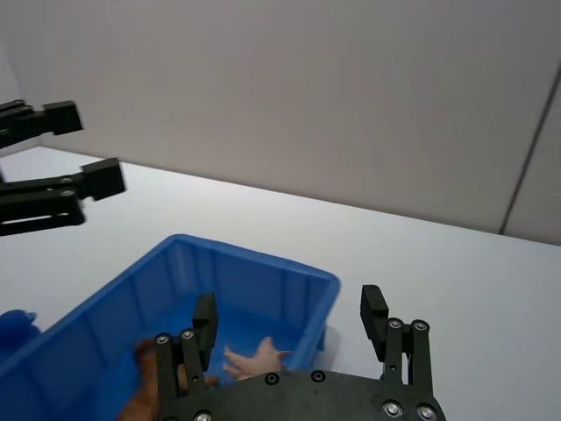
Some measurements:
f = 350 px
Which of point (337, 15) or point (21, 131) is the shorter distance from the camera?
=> point (21, 131)
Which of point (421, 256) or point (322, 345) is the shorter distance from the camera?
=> point (322, 345)
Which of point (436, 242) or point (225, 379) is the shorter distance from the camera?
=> point (225, 379)
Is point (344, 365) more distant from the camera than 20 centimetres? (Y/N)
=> Y.
